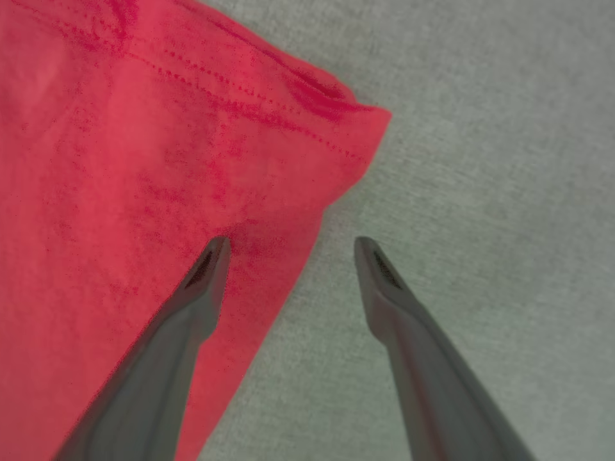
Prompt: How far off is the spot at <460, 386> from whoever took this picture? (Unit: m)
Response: roughly 0.063 meters

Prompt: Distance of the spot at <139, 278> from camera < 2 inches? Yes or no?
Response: no

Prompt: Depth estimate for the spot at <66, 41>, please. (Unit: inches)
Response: roughly 3.8 inches

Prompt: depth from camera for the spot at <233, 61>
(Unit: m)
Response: roughly 0.104 meters

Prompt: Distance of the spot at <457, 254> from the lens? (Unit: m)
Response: roughly 0.137 meters

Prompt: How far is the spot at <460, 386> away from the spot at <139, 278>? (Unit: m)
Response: roughly 0.109 meters

